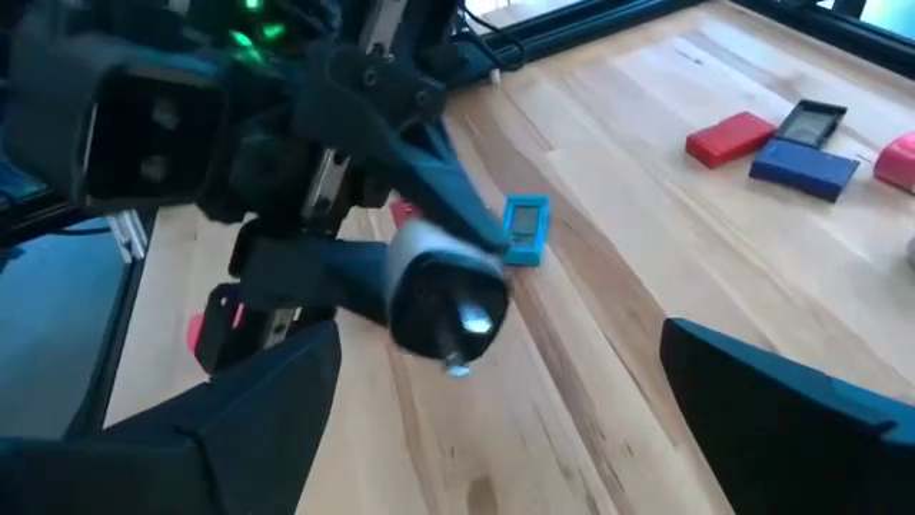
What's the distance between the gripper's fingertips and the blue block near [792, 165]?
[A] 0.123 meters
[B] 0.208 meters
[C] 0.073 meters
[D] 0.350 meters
D
